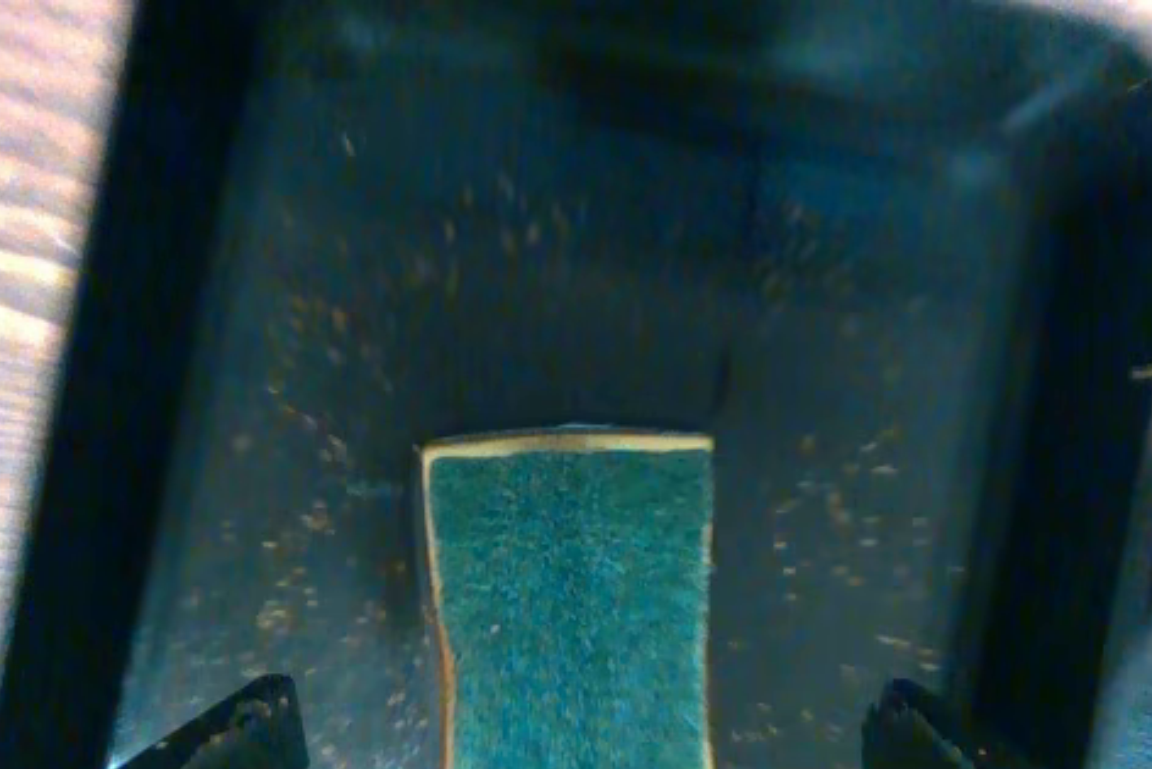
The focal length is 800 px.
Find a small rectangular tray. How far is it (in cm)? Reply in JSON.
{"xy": [899, 318], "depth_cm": 17.4}
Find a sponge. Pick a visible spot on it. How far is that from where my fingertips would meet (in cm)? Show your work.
Where the fingertips would meet: pixel (577, 721), depth ≈ 9.5 cm
Sponge: pixel (569, 611), depth ≈ 14.0 cm
Ahead = object depth − fingertip depth = 14.0 − 9.5 = 4.5 cm
Right of the fingertips ≈ -0.2 cm
Down from the fingertips ≈ -0.3 cm
Total distance = √(ahead² + right² + down²) = √(4.5² + (-0.2)² + (-0.3)²) = 4.5 cm
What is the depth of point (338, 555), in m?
0.165
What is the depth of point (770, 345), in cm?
17.2
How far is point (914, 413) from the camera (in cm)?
17.4
